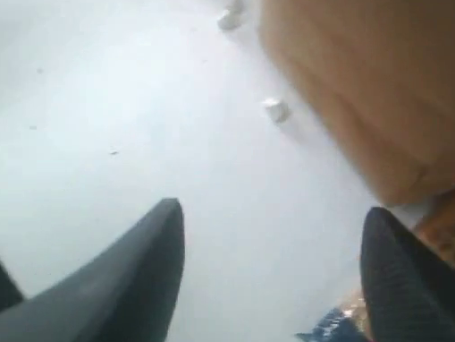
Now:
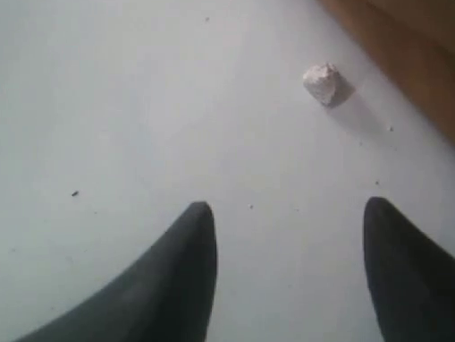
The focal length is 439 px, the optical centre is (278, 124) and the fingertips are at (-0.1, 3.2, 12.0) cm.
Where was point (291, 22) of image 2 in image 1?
[257, 72]
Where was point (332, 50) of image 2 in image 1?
[280, 90]
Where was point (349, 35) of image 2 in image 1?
[291, 84]
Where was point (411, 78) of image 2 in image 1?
[322, 108]
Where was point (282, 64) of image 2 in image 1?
[251, 95]
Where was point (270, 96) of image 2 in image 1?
[243, 113]
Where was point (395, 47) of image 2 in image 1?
[315, 91]
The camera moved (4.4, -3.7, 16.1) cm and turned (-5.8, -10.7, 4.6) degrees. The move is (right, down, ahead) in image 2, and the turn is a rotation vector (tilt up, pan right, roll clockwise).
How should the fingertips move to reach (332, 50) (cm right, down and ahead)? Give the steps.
In image 1: (280, 90)
Lens distortion: small
Without the rotation = (280, 90) rotated by (5.8, 10.7, -4.6) degrees = (359, 40)
Shift in x = 359 - 332 = 27 px
Pixels from centre = 359 - 278 = 81 px
Depth = (focal length × move right - pixels from centre × move ahead) / shift = (439 × 4.4 - 81 × 16.1) / 27 = (1931.6 - 1304.1) / 27 = 627.5 / 27 = 23.2 cm
Right of the camera = (x - centre x) × depth / focal length = (332 - 278) × 23.2 / 439 = 2.9 cm
Down from the camera = (y - centre y) × depth / focal length = (50 - 124) × 23.2 / 439 = -3.9 cm
From the fingertips = (right, down, depth) - fingertips = (2.9, -3.9, 23.2) - (-0.1, 3.2, 12.0) = (3.0, -7.1, 11.2) cm
Between the fingers? no
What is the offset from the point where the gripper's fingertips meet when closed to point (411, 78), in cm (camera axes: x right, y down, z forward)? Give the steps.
In image 1: (322, 108)
Lens distortion: small, but the point shifts too little to triangulate reliably
Depth ≈ 22.0 cm
Right of the camera = (x - centre x) × depth / focal length = (411 - 278) × 22.0 / 439 = 6.7 cm
Down from the camera = (y - centre y) × depth / focal length = (78 - 124) × 22.0 / 439 = -2.3 cm
From the fingertips = (right, down, depth) - fingertips = (6.7, -2.3, 22.0) - (-0.1, 3.2, 12.0) = (6.8, -5.5, 10.0) cm
Between the fingers? no
